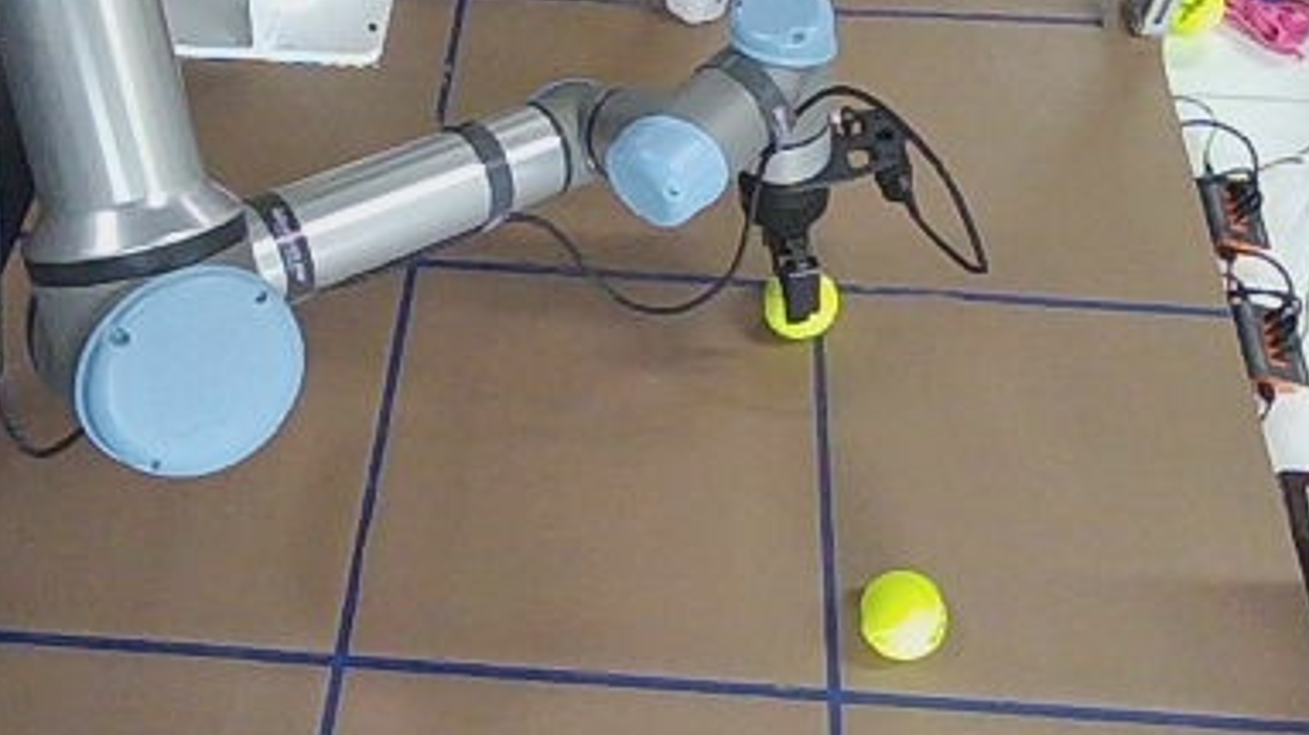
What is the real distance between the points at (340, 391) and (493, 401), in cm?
14.4
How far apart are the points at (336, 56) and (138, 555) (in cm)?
60.1
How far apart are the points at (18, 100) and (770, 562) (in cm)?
70.4
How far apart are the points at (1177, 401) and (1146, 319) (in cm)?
9.4
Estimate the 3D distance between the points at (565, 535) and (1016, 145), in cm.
66.1
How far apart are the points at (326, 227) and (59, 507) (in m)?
0.447
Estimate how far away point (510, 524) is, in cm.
109.2
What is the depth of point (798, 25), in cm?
89.9
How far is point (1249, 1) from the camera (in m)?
1.603
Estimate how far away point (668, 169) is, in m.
0.869
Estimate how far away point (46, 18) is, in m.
0.607
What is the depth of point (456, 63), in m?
1.418
